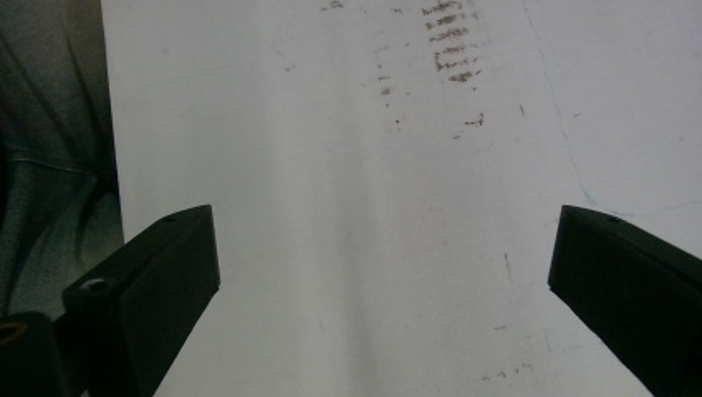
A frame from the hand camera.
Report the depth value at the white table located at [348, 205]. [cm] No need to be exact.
approx. 23 cm
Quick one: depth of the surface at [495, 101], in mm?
approx. 247 mm
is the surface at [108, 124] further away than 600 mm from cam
no
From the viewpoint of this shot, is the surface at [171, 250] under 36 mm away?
no
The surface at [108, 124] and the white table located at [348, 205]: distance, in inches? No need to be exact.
approx. 13 in
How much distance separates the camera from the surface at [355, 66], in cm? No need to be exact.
approx. 25 cm
